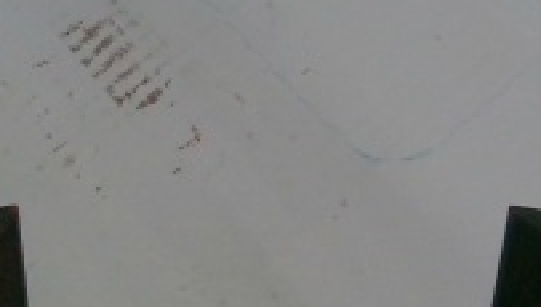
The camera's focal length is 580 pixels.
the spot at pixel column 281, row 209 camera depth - 10.4 in.
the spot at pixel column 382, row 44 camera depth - 11.9 in.
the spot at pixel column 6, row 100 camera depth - 11.0 in.
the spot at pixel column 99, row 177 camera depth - 10.5 in.
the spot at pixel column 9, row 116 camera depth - 10.9 in.
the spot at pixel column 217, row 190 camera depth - 10.5 in.
